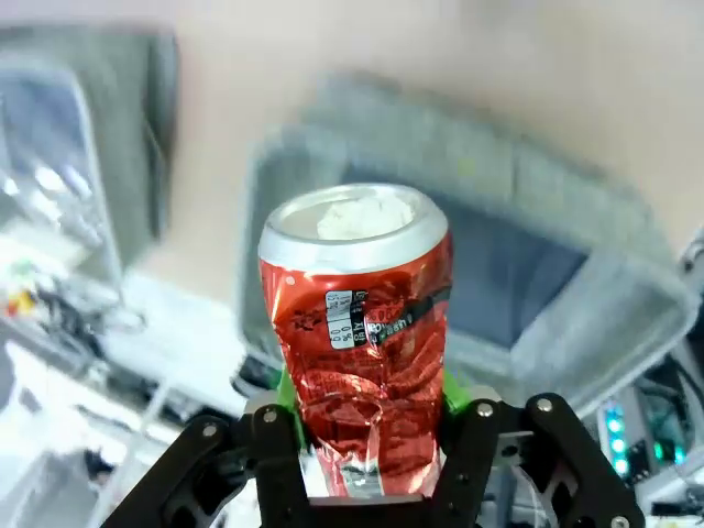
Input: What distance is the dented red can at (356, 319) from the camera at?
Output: about 9.7 cm
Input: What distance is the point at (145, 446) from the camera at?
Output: about 80.9 cm
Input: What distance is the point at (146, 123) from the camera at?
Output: about 25.9 cm
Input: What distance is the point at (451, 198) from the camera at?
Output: about 28.4 cm
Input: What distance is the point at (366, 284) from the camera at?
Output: about 9.3 cm
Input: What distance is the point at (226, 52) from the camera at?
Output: about 25.0 cm
